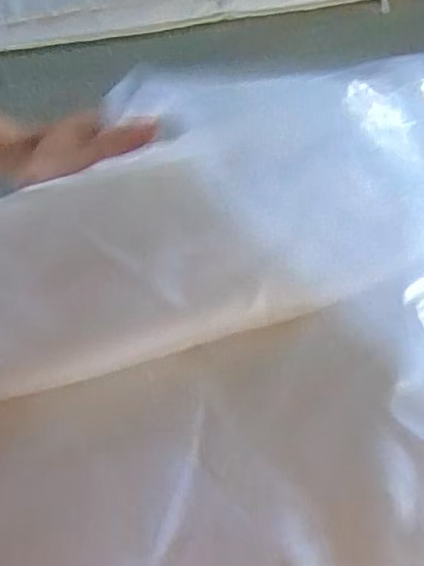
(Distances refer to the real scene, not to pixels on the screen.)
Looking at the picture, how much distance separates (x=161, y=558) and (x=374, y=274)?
6.57 inches

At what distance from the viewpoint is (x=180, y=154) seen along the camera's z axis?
35.3cm

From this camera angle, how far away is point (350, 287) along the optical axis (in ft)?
0.996

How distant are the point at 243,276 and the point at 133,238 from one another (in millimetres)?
65

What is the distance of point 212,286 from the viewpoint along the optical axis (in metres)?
0.295

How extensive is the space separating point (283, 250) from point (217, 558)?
5.66 inches

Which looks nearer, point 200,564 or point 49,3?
point 200,564

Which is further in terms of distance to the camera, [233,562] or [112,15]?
[112,15]

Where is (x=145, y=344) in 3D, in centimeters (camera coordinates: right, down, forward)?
(-3.3, 3.0, 28.8)

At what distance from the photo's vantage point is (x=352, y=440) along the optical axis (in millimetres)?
280

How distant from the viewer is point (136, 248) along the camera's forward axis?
31.3 cm

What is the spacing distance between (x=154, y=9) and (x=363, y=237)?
44.7 cm

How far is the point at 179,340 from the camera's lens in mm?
289

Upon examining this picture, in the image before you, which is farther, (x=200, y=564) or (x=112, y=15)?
(x=112, y=15)

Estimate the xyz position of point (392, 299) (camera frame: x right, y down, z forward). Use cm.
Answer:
(9.0, 0.7, 30.5)

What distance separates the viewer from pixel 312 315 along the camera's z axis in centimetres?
30.6

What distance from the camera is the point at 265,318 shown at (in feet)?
0.982

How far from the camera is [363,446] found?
27.8cm

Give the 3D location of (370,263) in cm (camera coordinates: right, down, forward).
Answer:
(8.0, -1.1, 30.6)

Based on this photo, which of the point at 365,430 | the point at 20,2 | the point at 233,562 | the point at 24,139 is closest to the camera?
the point at 233,562

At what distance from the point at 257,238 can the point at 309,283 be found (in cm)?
3.5

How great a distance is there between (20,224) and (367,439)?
0.209 m

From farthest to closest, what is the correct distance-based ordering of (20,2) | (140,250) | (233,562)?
1. (20,2)
2. (140,250)
3. (233,562)
